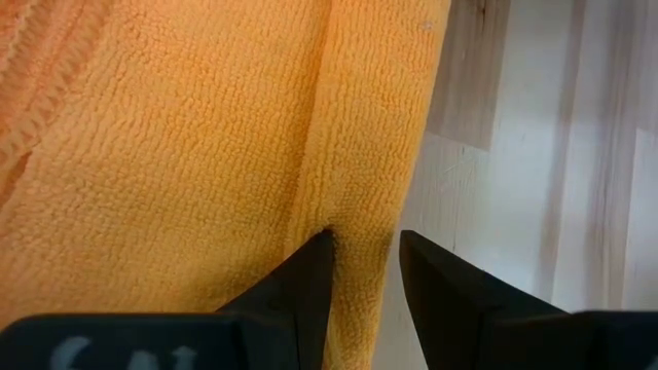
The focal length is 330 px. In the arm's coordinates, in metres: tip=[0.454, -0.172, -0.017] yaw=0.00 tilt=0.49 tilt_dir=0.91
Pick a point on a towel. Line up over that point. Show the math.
Towel: at (213, 119)
Spot straight below the gripper: (362, 246)
Error right in the picture ≈ -0.046 m
Error up in the picture ≈ 0.038 m
Picture right, in the arm's axes = (cos(yaw), sin(yaw)) = (cos(0.00), sin(0.00)) = (1.000, 0.000)
Picture up, in the arm's axes = (-sin(yaw), cos(yaw)) = (0.000, 1.000)
Move = error right × picture right + error up × picture up = -0.046 × (1.000, 0.000) + 0.038 × (0.000, 1.000) = (-0.046, 0.038) m
Goal = tip + move = (0.454, -0.172) + (-0.046, 0.038) = (0.408, -0.134) m
Length of the move = √((-0.046)² + 0.038²) = 0.060 m
Lined up already (within 0.02 m)? 0.060 ≥ 0.02, so no
